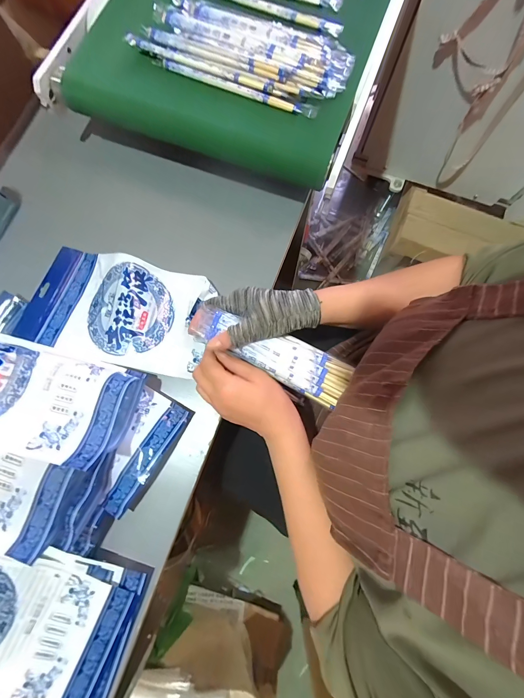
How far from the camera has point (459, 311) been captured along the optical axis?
0.23 metres

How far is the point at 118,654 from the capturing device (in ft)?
1.12

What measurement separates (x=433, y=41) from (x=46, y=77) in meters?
0.77

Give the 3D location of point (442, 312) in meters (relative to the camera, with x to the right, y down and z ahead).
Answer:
(0.152, -0.031, 0.245)

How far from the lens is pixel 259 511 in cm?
49.1

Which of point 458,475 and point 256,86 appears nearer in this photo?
point 458,475

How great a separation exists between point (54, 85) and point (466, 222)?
995 millimetres

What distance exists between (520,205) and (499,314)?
89.3 cm

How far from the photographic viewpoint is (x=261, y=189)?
1.491 feet

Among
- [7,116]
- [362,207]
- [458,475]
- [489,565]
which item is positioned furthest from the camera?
[362,207]

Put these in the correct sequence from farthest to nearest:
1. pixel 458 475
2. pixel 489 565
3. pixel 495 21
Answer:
1. pixel 495 21
2. pixel 458 475
3. pixel 489 565

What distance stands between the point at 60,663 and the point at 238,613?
57.8 cm

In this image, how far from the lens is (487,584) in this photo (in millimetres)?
148

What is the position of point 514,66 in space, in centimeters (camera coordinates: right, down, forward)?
(52.7, -59.2, 61.0)

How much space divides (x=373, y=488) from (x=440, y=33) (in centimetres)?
93.6

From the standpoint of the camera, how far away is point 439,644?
157 mm

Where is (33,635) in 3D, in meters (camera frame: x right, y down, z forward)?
(-0.255, 0.320, 0.326)

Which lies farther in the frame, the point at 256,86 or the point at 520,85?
the point at 520,85

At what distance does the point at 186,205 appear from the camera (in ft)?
1.62

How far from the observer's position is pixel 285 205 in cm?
46.6

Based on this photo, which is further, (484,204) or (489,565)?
(484,204)

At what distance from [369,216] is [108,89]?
0.91 metres

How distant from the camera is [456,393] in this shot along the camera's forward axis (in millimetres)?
204
